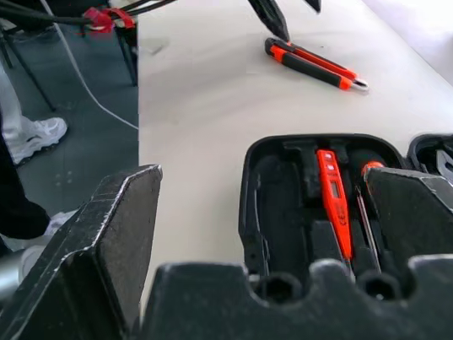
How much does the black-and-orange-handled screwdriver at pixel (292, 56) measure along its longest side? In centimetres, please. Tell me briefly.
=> Physically, the black-and-orange-handled screwdriver at pixel (292, 56) is about 13.7 cm in length.
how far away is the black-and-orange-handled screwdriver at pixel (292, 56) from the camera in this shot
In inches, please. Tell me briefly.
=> The black-and-orange-handled screwdriver at pixel (292, 56) appears at a camera distance of 16.0 in.
